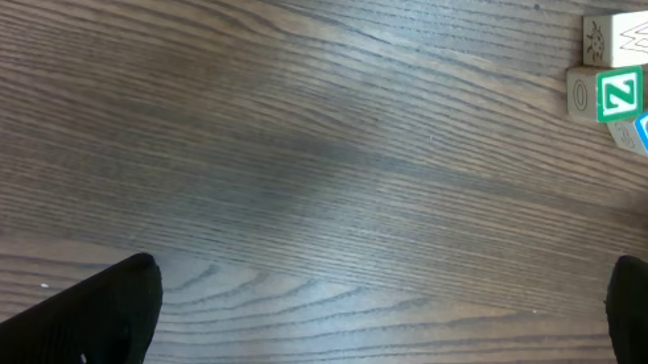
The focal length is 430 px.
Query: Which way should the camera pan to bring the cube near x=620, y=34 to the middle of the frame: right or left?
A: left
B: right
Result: B
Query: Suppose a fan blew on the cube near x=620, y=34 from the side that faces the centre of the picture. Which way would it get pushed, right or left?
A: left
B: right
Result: B
